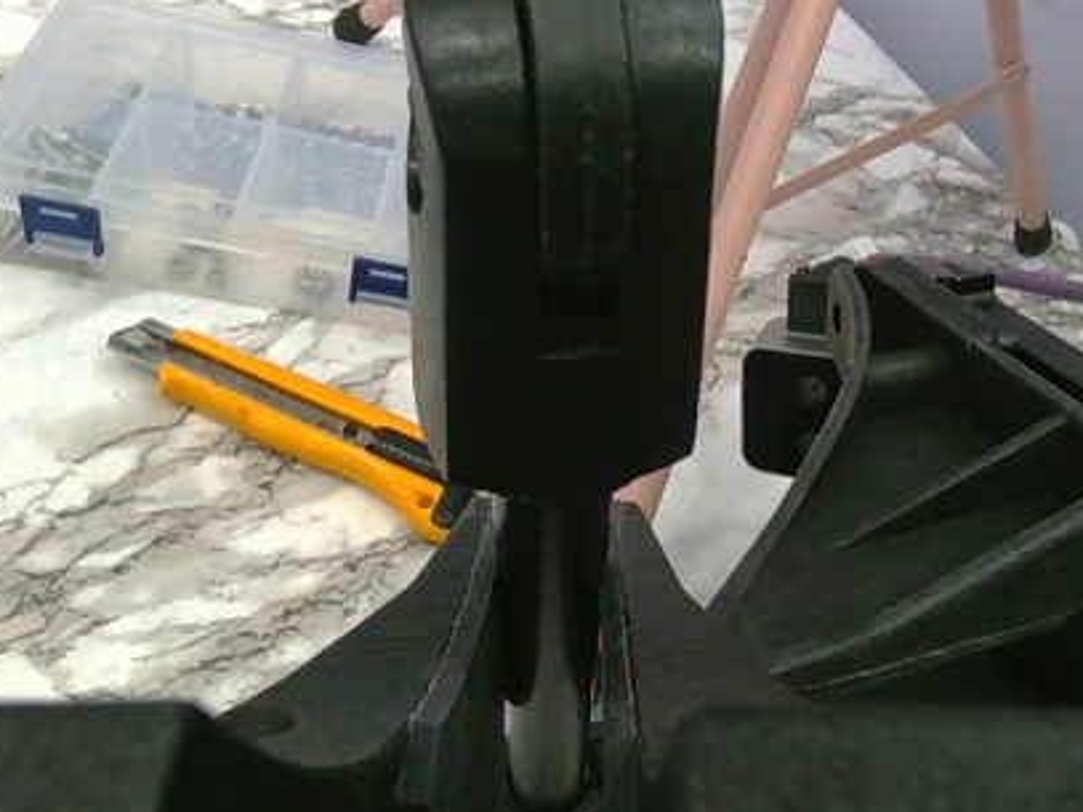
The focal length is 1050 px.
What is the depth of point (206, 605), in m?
0.334
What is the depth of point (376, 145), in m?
0.461
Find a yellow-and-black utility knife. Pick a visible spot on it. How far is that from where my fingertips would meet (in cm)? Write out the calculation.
Where the fingertips would meet: pixel (560, 526), depth: about 14.9 cm
Yellow-and-black utility knife: pixel (312, 421), depth: about 37.2 cm
Forward = object depth - fingertip depth = 37.2 - 14.9 = 22.3 cm
Right of the fingertips: about -9.9 cm
Down from the fingertips: about -0.9 cm
Straight-line distance = sqrt(forward^2 + right^2 + down^2) = sqrt(22.3^2 + (-9.9)^2 + (-0.9)^2) = 24.4 cm
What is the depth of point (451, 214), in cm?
7.4
